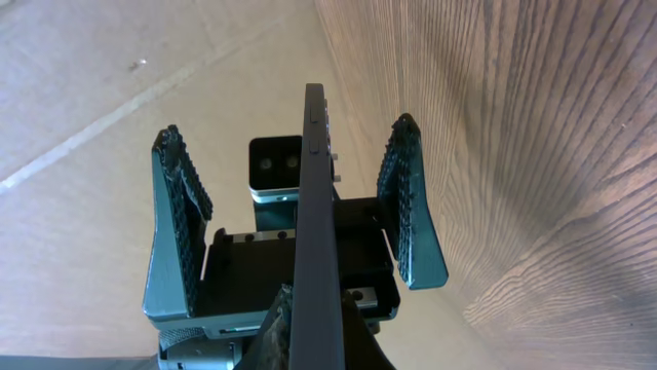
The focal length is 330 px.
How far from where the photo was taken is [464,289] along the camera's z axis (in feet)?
2.235

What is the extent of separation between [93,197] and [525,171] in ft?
1.732

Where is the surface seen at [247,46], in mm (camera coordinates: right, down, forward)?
(-101, -177, 430)

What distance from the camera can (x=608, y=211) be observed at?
0.236m

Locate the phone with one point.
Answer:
(316,185)

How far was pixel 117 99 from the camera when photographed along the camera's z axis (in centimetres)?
38.7

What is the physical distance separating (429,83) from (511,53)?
109 millimetres

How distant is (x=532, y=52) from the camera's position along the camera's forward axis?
0.209 metres

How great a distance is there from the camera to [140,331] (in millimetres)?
790

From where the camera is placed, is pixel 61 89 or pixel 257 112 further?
pixel 257 112

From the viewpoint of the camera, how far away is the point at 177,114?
0.442 m

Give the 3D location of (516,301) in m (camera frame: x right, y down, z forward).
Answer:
(0.280, 0.173, 0.484)

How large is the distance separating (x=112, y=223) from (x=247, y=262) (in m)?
0.441

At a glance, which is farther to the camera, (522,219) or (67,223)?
(67,223)

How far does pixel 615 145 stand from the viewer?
20.0cm

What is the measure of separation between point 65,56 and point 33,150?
0.124 m

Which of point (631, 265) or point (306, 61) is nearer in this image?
point (631, 265)

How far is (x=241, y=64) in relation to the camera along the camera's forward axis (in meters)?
0.443
